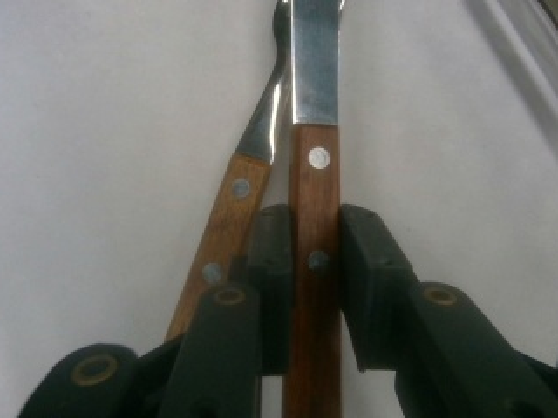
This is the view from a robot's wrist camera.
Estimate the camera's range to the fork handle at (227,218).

Roughly 11.6 cm.

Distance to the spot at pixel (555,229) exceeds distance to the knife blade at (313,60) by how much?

Roughly 2.8 cm.

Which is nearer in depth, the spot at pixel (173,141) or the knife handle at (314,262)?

The knife handle at (314,262).

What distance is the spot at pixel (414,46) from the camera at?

Roughly 13.7 cm.

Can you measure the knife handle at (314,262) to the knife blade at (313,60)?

Roughly 5.2 cm.

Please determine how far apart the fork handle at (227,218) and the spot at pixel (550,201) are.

Roughly 10.9 cm.

